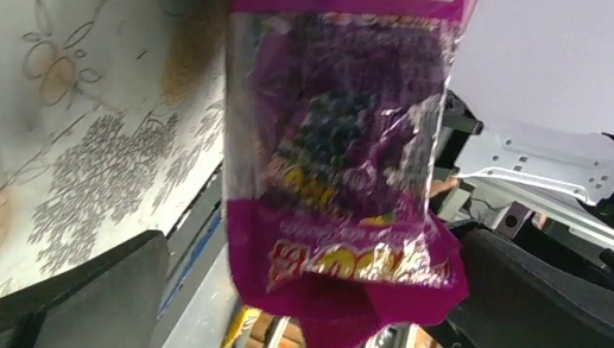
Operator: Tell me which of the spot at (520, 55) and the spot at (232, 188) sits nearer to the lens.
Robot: the spot at (232, 188)
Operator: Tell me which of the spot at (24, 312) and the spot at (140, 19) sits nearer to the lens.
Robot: the spot at (24, 312)
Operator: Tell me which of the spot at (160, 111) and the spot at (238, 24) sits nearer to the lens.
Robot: the spot at (238, 24)
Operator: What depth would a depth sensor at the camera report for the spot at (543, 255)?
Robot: 24.8 cm
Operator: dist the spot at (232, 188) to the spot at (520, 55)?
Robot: 69.3 cm
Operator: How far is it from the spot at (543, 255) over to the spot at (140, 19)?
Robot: 21.1 cm
